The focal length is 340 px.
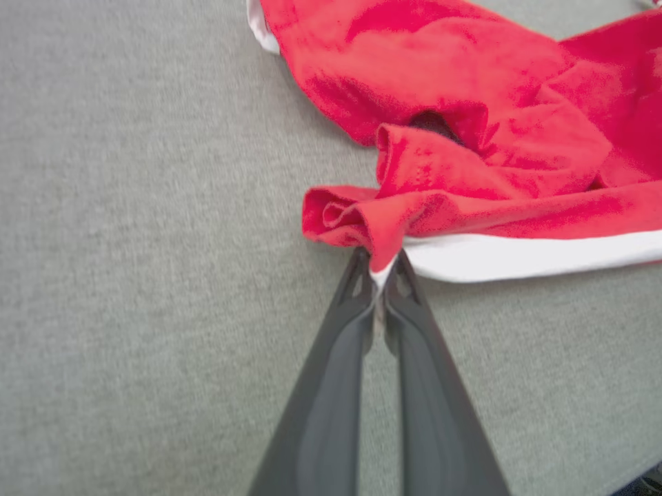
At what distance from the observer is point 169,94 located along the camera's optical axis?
6.92 inches

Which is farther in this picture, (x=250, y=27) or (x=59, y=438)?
(x=250, y=27)

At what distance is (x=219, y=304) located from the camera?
0.480ft

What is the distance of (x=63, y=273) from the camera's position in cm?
14.2

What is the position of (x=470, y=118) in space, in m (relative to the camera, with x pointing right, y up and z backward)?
(0.073, 0.069, -0.167)

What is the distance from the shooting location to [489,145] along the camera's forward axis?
0.577 ft

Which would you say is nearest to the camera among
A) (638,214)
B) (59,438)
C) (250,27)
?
(59,438)

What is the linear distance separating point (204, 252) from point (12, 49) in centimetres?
15.3

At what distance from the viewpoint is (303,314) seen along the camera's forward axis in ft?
0.489

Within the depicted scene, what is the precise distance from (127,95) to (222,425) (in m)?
0.161

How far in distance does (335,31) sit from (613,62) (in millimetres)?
196

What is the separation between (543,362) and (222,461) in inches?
5.98

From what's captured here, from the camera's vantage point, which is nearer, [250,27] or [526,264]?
[526,264]

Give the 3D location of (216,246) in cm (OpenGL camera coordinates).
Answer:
(-5.0, 0.1, -15.3)

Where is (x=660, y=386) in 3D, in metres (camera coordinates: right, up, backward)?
(0.188, -0.081, -0.169)

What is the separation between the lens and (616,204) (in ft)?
0.487

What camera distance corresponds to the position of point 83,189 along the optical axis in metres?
0.154

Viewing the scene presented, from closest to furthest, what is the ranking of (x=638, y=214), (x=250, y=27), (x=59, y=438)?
1. (x=59, y=438)
2. (x=638, y=214)
3. (x=250, y=27)

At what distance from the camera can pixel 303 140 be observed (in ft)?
0.576

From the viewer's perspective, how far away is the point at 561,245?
0.151 metres

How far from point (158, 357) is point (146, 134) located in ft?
0.337

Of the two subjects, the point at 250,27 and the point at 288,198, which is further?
the point at 250,27

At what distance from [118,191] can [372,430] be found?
0.494 feet
